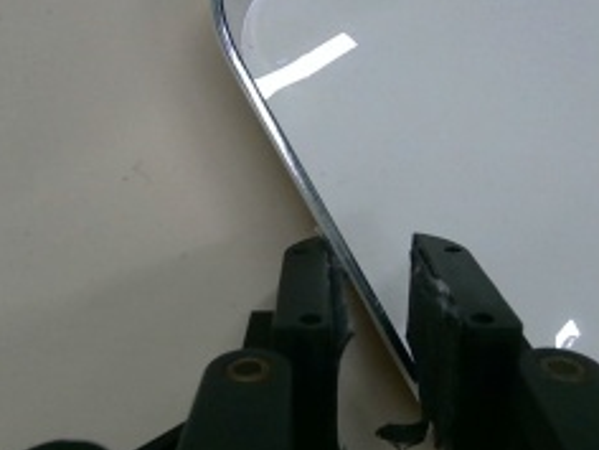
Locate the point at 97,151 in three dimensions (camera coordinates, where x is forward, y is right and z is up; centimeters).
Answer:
(11.1, -4.0, 1.4)

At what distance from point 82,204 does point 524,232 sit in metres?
0.107

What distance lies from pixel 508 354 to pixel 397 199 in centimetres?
6.0

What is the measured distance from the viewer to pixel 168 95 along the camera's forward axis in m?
0.118

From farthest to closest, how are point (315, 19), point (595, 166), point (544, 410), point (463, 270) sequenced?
point (595, 166) > point (315, 19) > point (463, 270) > point (544, 410)

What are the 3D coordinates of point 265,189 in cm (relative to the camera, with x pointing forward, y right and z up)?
(12.0, -0.7, 0.8)

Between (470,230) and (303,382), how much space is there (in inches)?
3.02

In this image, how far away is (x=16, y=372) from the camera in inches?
3.88

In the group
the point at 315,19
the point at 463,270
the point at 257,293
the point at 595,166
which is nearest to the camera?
the point at 463,270

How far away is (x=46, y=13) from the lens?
0.115 meters

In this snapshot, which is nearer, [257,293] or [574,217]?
[257,293]

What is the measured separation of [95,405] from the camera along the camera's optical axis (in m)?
0.101

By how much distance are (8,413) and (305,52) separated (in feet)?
0.321

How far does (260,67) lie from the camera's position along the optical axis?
0.128 m

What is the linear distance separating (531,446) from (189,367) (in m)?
0.066

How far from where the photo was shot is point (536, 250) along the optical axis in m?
0.143

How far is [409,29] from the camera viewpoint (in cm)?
14.5

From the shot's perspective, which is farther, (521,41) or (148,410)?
(521,41)

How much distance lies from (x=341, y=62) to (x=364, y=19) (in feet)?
0.046

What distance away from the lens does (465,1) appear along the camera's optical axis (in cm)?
15.2

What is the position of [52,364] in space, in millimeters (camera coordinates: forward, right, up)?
(100, -44, -25)

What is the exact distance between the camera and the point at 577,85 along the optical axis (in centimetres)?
16.0

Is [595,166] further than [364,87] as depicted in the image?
Yes
